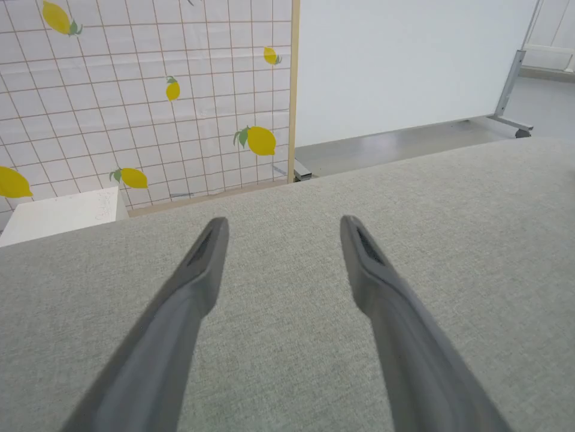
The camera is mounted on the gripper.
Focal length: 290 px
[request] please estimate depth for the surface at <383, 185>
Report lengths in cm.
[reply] approximately 32.0 centimeters
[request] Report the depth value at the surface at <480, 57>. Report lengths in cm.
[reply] approximately 120.4 centimeters
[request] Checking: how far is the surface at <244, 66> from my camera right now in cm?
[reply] approximately 67.4 centimeters
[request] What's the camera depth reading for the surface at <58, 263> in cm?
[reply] approximately 21.8 centimeters
